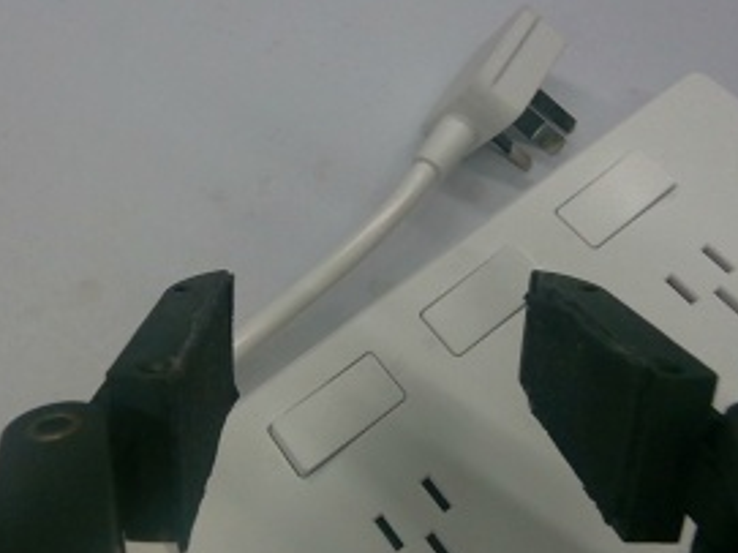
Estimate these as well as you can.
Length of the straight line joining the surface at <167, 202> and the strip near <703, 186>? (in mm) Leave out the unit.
150
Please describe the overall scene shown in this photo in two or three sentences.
A white power strip with rectangular switches and slotted sockets lies diagonally on a pale, plain surface. Beside it rests a white plug with metal prongs, attached to a white cable. Two dark gripper fingers extend into the view from the lower left and lower right.
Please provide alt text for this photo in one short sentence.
A white power strip and plug on a pale surface, seen between two dark gripper fingers.
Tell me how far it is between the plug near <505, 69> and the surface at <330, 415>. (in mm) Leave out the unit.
98
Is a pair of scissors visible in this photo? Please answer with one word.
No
